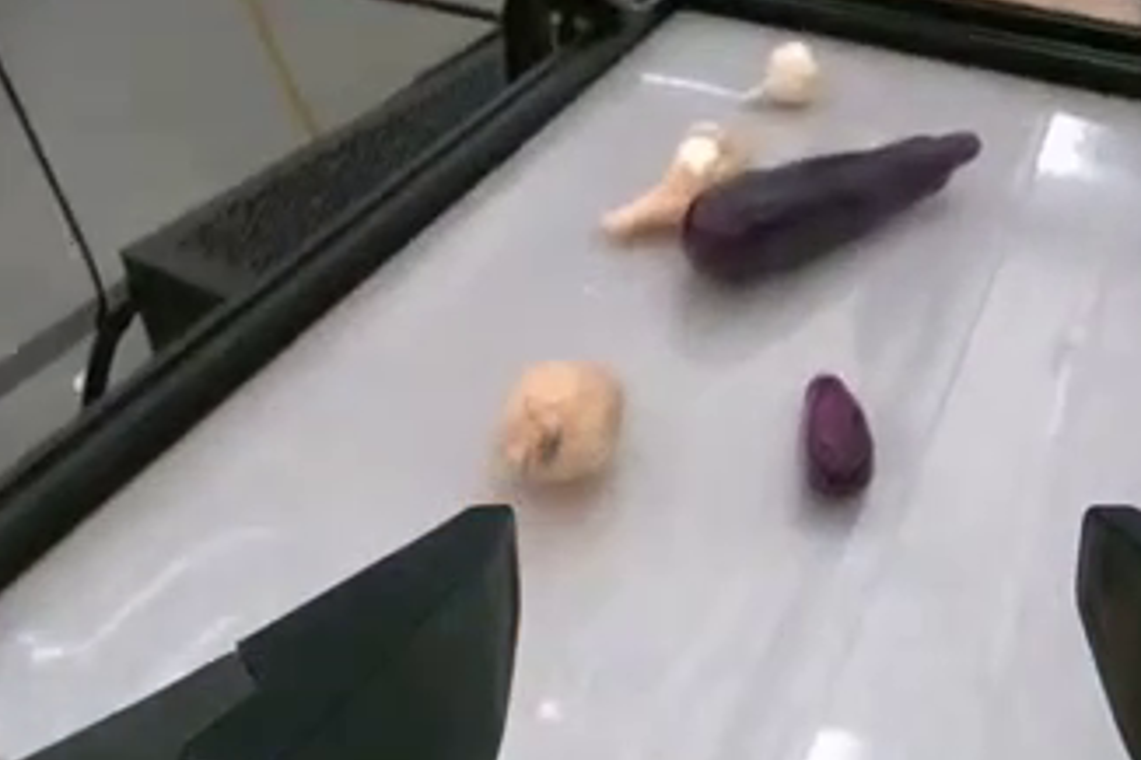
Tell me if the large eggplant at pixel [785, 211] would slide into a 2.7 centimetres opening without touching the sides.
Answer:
no
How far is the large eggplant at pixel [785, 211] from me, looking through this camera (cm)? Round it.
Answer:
~46 centimetres
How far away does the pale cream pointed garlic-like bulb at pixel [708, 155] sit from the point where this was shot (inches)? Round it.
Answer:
~19 inches
